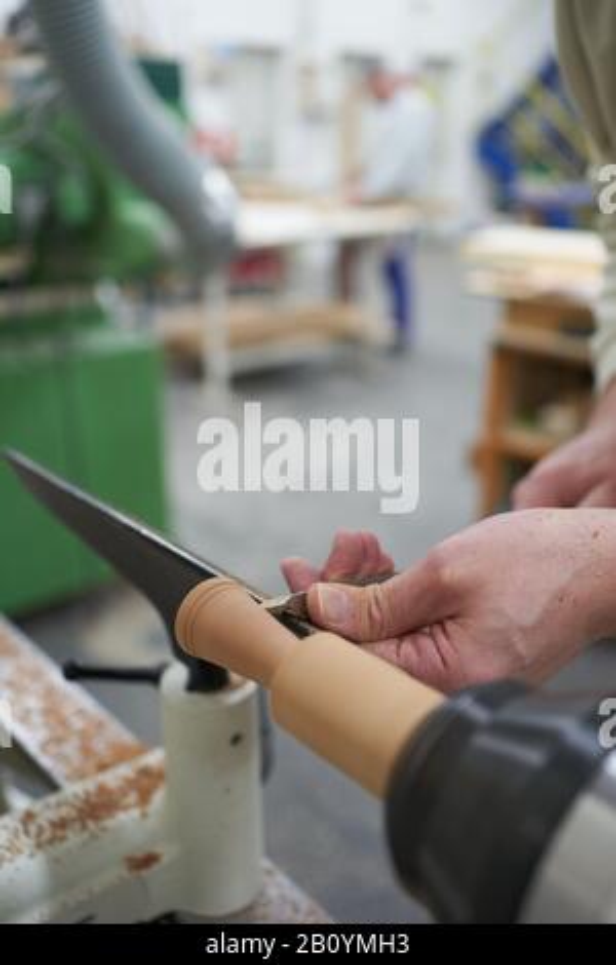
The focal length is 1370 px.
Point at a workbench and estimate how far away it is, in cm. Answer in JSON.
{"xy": [532, 348], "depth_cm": 405.1}
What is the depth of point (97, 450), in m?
3.747
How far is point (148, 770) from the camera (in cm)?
185.8
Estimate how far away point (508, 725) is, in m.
1.145
